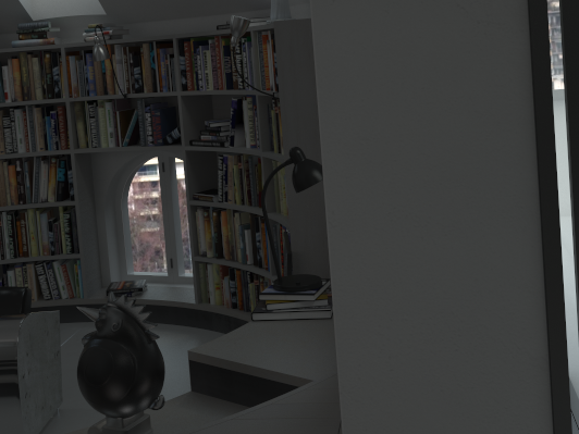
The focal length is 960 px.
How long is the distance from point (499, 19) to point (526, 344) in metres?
0.80

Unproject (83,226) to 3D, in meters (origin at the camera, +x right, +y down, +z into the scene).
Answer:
(-1.52, 0.07, 7.13)

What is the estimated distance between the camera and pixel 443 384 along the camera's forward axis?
8.16 ft

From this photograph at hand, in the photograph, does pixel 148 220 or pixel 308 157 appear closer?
pixel 308 157

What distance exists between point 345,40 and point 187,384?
3.75 meters

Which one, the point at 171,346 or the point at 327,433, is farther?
the point at 171,346

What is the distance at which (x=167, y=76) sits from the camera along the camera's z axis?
6599 mm

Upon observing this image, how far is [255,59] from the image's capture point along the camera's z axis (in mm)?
5809

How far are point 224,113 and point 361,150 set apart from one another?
4.42 m

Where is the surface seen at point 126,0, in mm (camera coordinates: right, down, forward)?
(-1163, -1542, 6749)

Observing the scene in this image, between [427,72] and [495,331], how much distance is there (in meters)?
0.66

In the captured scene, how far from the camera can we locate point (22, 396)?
486 centimetres

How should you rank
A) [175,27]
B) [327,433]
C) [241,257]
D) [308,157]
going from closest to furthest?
[327,433], [308,157], [241,257], [175,27]

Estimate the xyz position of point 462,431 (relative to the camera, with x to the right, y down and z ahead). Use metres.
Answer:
(0.43, 0.53, 2.50)

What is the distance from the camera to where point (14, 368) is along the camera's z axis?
4812mm

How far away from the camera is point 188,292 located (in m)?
7.16

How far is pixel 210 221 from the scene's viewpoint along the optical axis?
663 centimetres

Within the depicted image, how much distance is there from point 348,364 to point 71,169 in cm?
491

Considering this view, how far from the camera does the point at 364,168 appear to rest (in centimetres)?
241

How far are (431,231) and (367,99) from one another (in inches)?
14.3

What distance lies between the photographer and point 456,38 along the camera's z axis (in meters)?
2.32

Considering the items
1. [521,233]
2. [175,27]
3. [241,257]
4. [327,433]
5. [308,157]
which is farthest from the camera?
[175,27]

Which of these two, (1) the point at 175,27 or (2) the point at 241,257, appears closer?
(2) the point at 241,257
